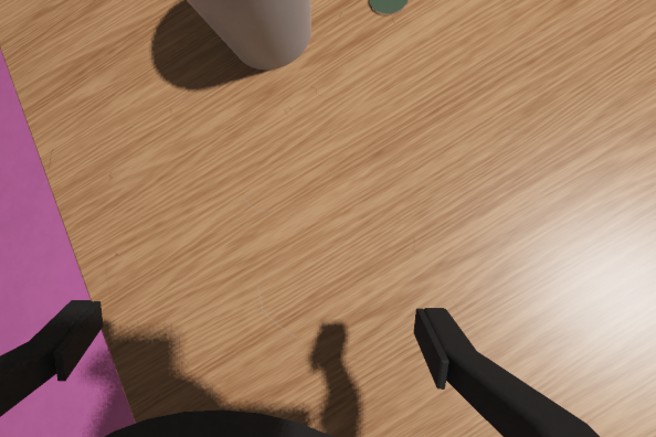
Can you tell me how I should move the hand, sideways, vertically and forward or back, to get to the point at x=171, y=332?
5.8 centimeters left, 6.7 centimeters down, 8.6 centimeters forward
